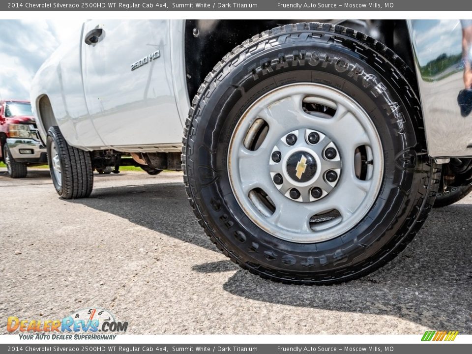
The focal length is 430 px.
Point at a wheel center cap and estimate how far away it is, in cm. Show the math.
Location: (301, 166)
Edges: (298, 151), (304, 182)
Size in pixels = sqrt((304 - 298)**2 + (182 - 151)**2) = 32 px
Physical size ~ 9.6 cm
Distance from the camera = focal length * physical size / size in pixels = 430 * 9.6 / 32 = 129.0 cm
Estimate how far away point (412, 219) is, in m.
1.24
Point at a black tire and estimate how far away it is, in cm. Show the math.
Location: (392, 131)
Edges: (270, 31), (353, 279)
Size in pixels = sqrt((353 - 270)**2 + (279 - 31)**2) = 262 px
Physical size ~ 78.3 cm
Distance from the camera = focal length * physical size / size in pixels = 430 * 78.3 / 262 = 128.5 cm
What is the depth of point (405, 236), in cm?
125.0
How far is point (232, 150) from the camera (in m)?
1.39
